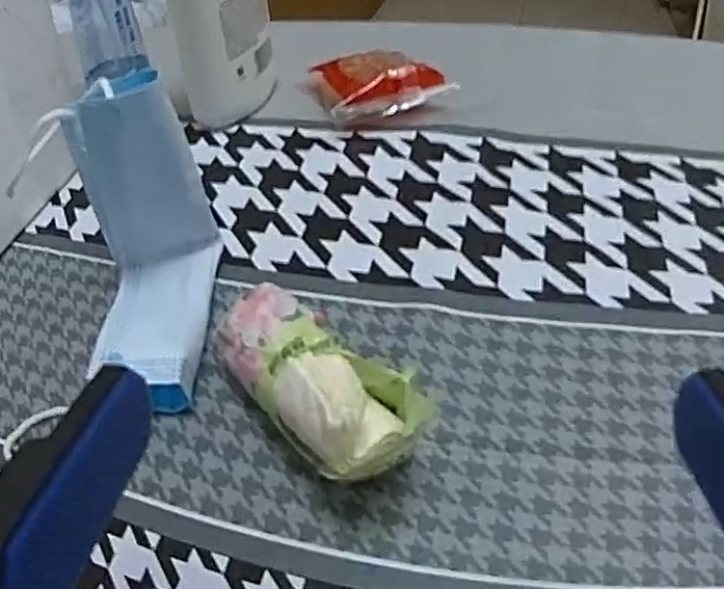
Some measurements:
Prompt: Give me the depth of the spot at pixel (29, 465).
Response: Looks like 8.3 cm.

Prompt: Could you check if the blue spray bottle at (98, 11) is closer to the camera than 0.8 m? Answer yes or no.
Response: yes

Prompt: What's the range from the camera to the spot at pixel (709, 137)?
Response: Somewhere near 31.1 cm.

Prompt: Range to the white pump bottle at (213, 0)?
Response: Maybe 31.0 cm.

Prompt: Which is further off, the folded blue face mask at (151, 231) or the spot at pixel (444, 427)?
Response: The folded blue face mask at (151, 231) is farther.

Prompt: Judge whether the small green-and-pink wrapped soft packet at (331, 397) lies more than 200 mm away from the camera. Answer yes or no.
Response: no

